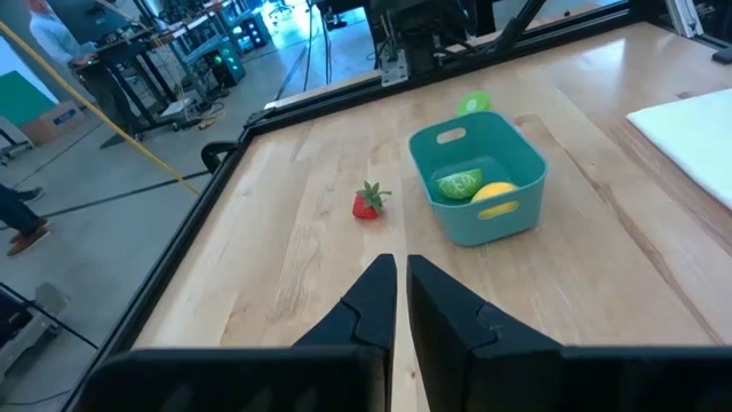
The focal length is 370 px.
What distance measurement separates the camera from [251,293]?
1.289ft

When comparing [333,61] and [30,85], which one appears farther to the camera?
[30,85]

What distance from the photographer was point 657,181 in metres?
0.331

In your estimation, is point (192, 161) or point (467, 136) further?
point (192, 161)

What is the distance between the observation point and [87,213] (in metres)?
2.905

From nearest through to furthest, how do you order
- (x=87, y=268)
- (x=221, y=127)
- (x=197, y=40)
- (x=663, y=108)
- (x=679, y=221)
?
(x=679, y=221) < (x=663, y=108) < (x=87, y=268) < (x=221, y=127) < (x=197, y=40)

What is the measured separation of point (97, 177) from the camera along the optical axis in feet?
11.523

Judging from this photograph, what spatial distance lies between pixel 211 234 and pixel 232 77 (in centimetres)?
450.6

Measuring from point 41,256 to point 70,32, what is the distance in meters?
2.034

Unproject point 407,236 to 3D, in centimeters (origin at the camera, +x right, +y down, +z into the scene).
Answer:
(4.0, 2.7, 38.3)

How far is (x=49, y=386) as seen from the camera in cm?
154.7

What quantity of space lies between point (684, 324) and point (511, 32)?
0.535 metres

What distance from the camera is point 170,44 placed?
11.940ft

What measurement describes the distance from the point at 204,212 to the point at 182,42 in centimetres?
408.1

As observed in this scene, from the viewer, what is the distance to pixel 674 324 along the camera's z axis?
236 mm

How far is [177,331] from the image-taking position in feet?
1.259

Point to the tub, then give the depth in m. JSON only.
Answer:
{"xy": [477, 182], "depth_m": 0.370}

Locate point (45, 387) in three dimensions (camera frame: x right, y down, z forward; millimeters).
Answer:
(-1364, 747, 1548)
